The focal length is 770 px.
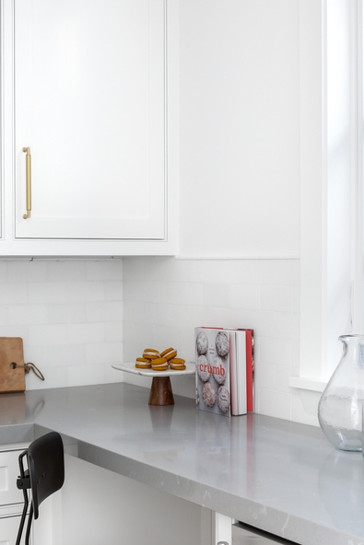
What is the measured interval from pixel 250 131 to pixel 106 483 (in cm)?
115

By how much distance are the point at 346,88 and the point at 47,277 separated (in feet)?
4.36

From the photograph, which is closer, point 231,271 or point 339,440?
point 339,440

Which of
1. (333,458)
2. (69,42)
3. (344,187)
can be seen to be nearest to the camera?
(333,458)

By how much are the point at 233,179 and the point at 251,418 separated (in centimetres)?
76

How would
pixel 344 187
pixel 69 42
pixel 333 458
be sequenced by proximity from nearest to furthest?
pixel 333 458, pixel 344 187, pixel 69 42

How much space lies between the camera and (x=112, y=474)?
223 cm

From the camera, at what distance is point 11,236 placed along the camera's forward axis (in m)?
2.45

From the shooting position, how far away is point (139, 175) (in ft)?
8.83

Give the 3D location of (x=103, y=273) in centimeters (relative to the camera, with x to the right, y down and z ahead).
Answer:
(-31, 1, 304)

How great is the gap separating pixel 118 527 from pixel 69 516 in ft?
0.54

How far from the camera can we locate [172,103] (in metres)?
2.75

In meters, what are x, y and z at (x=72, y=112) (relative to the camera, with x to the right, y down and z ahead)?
(-0.36, -0.53, 2.56)

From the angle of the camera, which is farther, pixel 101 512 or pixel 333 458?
pixel 101 512

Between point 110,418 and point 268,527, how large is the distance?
0.97 meters

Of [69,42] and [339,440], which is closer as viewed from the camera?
[339,440]

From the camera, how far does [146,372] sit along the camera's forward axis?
240 cm

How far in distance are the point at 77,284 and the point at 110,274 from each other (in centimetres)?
15

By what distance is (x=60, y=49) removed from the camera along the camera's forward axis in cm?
253

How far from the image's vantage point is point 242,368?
2.29 m

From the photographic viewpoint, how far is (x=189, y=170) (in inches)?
107

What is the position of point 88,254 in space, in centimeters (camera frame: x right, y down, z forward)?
(-31, -6, 259)

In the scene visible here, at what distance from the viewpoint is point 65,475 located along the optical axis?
7.12 ft
